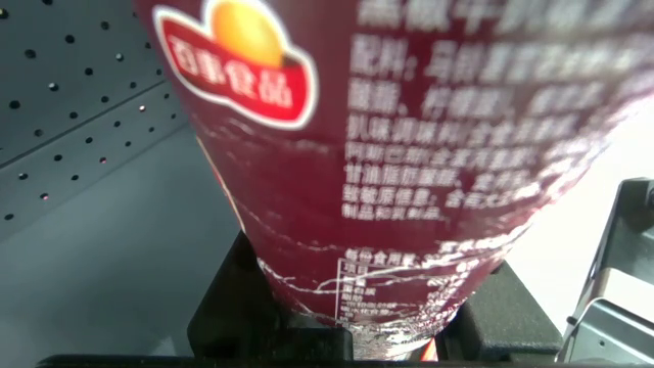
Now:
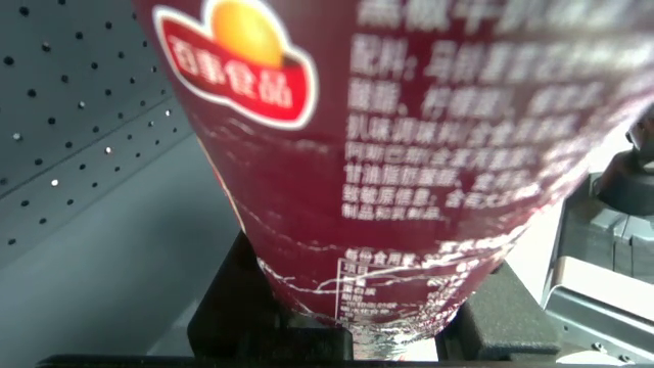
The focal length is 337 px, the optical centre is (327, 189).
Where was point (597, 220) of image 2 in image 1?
[648, 231]
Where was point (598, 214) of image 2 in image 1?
[651, 225]
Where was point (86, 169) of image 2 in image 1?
[120, 127]
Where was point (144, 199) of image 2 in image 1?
[176, 165]
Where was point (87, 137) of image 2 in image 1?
[123, 94]
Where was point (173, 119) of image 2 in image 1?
hidden
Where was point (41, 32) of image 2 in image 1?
out of view
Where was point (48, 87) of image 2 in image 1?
[87, 36]
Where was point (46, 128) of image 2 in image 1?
[83, 81]
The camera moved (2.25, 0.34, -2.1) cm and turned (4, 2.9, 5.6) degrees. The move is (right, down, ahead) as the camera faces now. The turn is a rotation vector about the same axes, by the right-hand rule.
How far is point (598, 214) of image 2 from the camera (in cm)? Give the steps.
In image 1: (651, 225)
Lens distortion: small
Corrected for the turn = (651, 225) rotated by (-4, -2.9, -5.6) degrees = (625, 217)
Parallax in x = 625 - 598 = 27 px
Pixels from centre = 625 - 327 = 298 px
Depth = (focal length × move right - pixels from centre × move ahead) / parallax = (337 × 2.25 - 298 × (-2.1)) / 27 = (758.25 - (-625.8)) / 27 = 1384.05 / 27 = 51.3 cm
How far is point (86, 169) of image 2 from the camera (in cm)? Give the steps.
In image 1: (120, 127)
Lens distortion: small
Corrected for the turn = (120, 127) rotated by (-4, -2.9, -5.6) degrees = (94, 171)
Parallax in x = 94 - 86 = 8 px, too small to triangulate
Depth ≈ 30.7 cm
